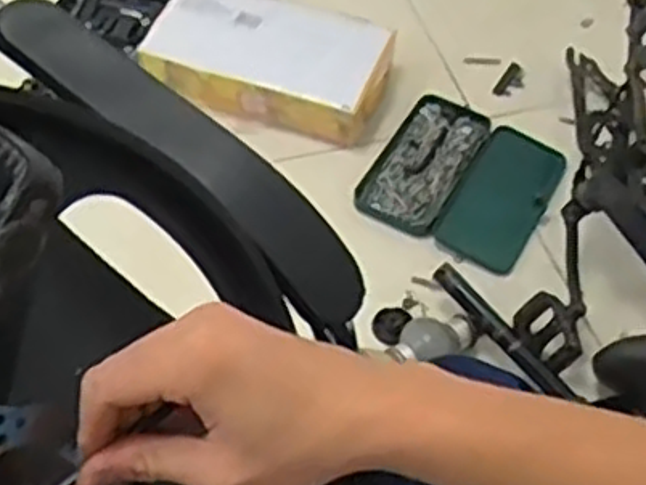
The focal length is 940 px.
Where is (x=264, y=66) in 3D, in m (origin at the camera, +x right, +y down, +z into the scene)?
(-0.091, -0.273, 1.456)

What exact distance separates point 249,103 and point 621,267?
57.3 centimetres

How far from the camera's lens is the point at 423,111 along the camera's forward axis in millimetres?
1435

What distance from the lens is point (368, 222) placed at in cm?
131.1

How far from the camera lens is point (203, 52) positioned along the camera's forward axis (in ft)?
4.758

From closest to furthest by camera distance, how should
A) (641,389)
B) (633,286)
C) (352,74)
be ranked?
1. (641,389)
2. (633,286)
3. (352,74)

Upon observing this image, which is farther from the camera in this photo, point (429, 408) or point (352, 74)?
point (352, 74)

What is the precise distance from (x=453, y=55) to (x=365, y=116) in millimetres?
249

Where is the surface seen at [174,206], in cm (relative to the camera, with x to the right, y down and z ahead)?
(-7.6, -1.9, 48.3)

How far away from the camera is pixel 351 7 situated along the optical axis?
164.4 centimetres

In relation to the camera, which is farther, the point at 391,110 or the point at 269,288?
the point at 391,110

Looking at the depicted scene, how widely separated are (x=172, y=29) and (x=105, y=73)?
927 mm

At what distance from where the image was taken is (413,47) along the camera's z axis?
5.105 ft

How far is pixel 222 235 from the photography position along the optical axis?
494 mm

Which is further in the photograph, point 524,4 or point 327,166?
point 524,4

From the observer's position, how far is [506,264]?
50.17 inches

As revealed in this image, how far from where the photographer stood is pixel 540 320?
46.63 inches

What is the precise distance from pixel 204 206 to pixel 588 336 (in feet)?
2.833

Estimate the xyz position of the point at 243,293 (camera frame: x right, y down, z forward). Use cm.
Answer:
(-4.3, 2.7, 51.1)

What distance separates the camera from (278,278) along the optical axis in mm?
518

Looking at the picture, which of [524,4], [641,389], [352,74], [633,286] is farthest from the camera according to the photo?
[524,4]

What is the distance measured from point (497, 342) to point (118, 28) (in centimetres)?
79.4

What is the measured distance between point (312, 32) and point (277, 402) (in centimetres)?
112.8
